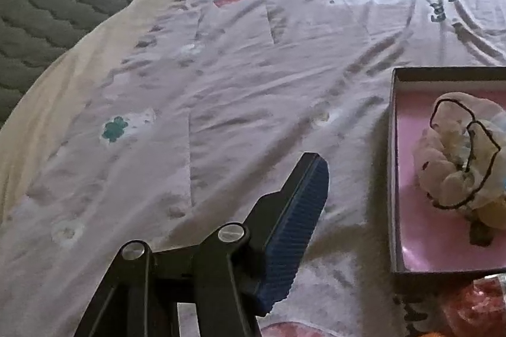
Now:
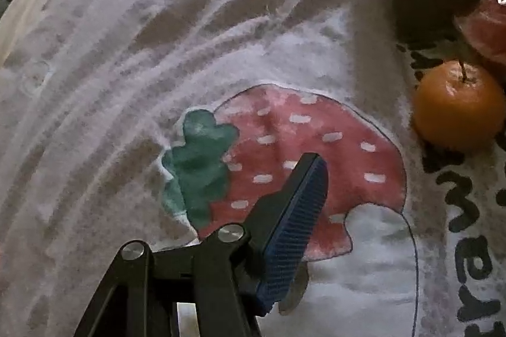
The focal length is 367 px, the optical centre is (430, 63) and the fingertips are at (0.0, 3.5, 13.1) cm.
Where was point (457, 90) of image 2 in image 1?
out of view
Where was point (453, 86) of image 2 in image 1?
out of view
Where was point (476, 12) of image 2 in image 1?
[455, 305]
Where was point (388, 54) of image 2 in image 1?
[387, 310]
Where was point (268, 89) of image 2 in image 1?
[297, 326]
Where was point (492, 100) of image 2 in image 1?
out of view
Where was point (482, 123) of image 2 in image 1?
out of view
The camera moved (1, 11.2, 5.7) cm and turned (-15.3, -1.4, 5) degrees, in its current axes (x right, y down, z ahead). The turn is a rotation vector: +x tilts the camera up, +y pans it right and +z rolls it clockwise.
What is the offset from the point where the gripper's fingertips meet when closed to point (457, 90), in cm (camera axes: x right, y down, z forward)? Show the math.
Match in image 1: out of view, so can't triangulate
Depth by eye ≈ 13.9 cm
Right of the camera = (x − centre x) × depth ÷ focal length = (457 − 430) × 13.9 ÷ 367 = 1.0 cm
Down from the camera = (y − centre y) × depth ÷ focal length = (90 − 63) × 13.9 ÷ 367 = 1.0 cm
From the fingertips = (right, down, depth) − fingertips = (1.0, 1.0, 13.9) − (0.0, 3.5, 13.1) = (1.0, -2.5, 0.8) cm
Between the fingers? no
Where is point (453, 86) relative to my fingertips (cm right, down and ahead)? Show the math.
Match in image 1: out of view, so can't triangulate
Depth by eye ≈ 14.0 cm
Right of the camera = (x − centre x) × depth ÷ focal length = (453 − 430) × 14.0 ÷ 367 = 0.9 cm
Down from the camera = (y − centre y) × depth ÷ focal length = (86 − 63) × 14.0 ÷ 367 = 0.9 cm
From the fingertips = (right, down, depth) − fingertips = (0.9, 0.9, 14.0) − (0.0, 3.5, 13.1) = (0.9, -2.6, 0.9) cm
Between the fingers? no
